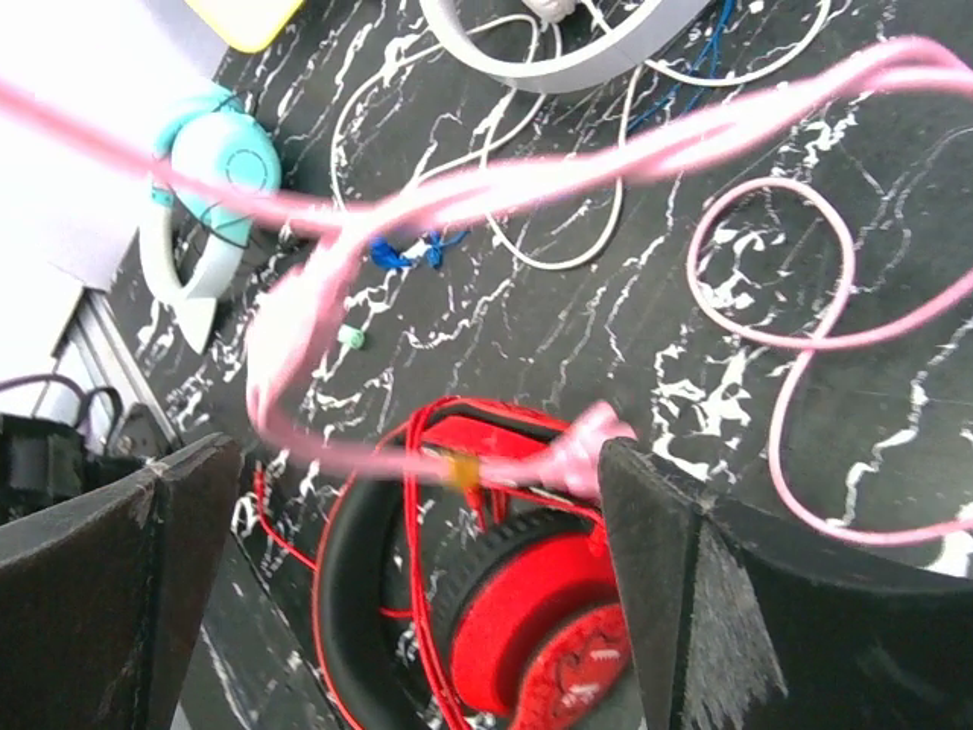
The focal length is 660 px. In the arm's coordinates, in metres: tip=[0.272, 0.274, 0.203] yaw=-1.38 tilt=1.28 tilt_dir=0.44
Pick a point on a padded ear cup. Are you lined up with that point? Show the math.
Padded ear cup: at (522, 599)
Where the gripper would land if lowered straight down: (694, 514)
Gap right in the image ≈ -0.042 m
Gap up in the image ≈ -0.034 m
Image right, in the arm's axes = (cos(yaw), sin(yaw)) = (cos(-1.38), sin(-1.38)) = (0.190, -0.982)
Image up, in the arm's axes = (-sin(yaw), cos(yaw)) = (0.982, 0.190)
Move = gap right · image right + gap up · image up = -0.042 · (0.190, -0.982) + (-0.034) · (0.982, 0.190) = (-0.041, 0.035) m
New position = tip + move = (0.272, 0.274) + (-0.041, 0.035) = (0.231, 0.309) m
Distance to move = √((-0.041)² + 0.035²) = 0.054 m
Lined up (within 0.02 m)? 0.054 ≥ 0.02, so no
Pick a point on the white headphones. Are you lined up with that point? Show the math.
White headphones: at (579, 69)
Where the gripper would land if lowered straight down: (694, 514)
Gap right in the image ≈ -0.017 m
Gap up in the image ≈ 0.223 m
Image right, in the arm's axes = (cos(yaw), sin(yaw)) = (cos(-1.38), sin(-1.38)) = (0.190, -0.982)
Image up, in the arm's axes = (-sin(yaw), cos(yaw)) = (0.982, 0.190)
Move = gap right · image right + gap up · image up = -0.017 · (0.190, -0.982) + 0.223 · (0.982, 0.190) = (0.216, 0.059) m
New position = tip + move = (0.272, 0.274) + (0.216, 0.059) = (0.488, 0.333) m
Distance to move = √(0.216² + 0.059²) = 0.224 m
Lined up (within 0.02 m)? 0.224 ≥ 0.02, so no
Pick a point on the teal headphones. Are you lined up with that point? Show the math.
Teal headphones: at (213, 143)
Where the gripper would land if lowered straight down: (694, 514)
Gap right in the image ≈ -0.292 m
Gap up in the image ≈ 0.286 m
Image right, in the arm's axes = (cos(yaw), sin(yaw)) = (cos(-1.38), sin(-1.38)) = (0.190, -0.982)
Image up, in the arm's axes = (-sin(yaw), cos(yaw)) = (0.982, 0.190)
Move = gap right · image right + gap up · image up = -0.292 · (0.190, -0.982) + 0.286 · (0.982, 0.190) = (0.225, 0.341) m
New position = tip + move = (0.272, 0.274) + (0.225, 0.341) = (0.497, 0.615) m
Distance to move = √(0.225² + 0.341²) = 0.409 m
Lined up (within 0.02 m)? 0.409 ≥ 0.02, so no
